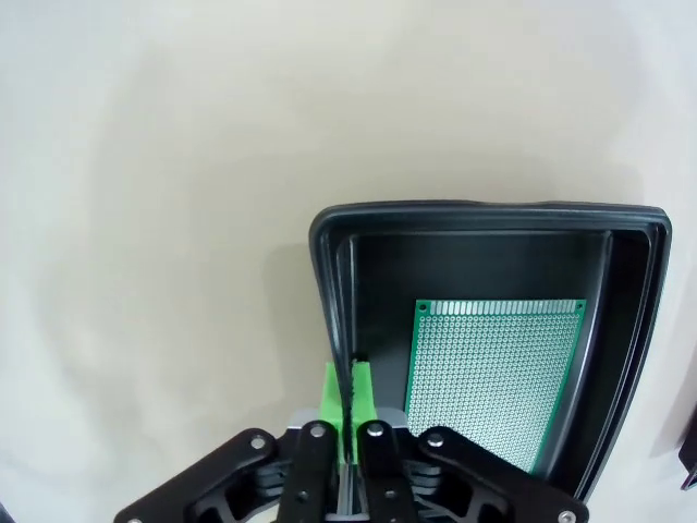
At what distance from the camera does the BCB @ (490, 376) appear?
17 centimeters.
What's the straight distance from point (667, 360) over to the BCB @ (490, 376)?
12 centimeters.
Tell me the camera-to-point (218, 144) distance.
13 centimeters.
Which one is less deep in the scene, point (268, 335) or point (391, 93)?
Point (391, 93).
